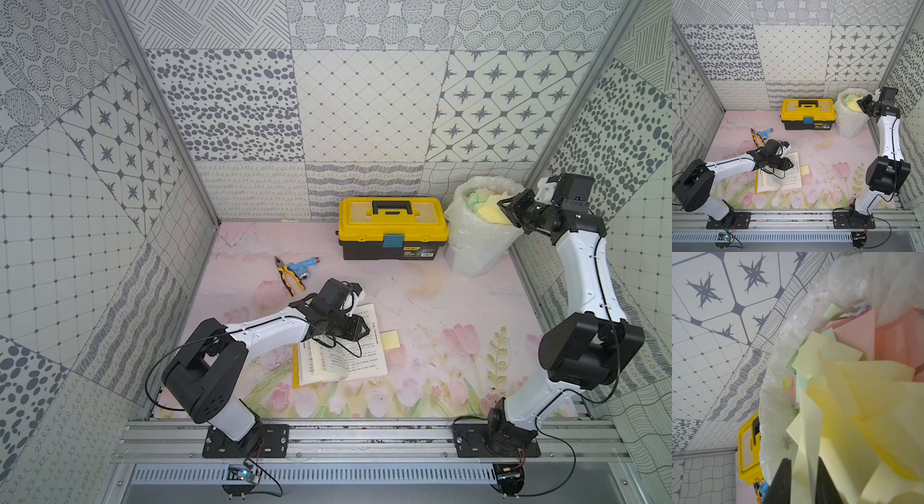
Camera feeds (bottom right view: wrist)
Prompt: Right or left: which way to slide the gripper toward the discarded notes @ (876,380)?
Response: Right.

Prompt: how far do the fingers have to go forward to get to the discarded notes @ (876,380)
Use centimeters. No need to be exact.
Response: 3 cm.

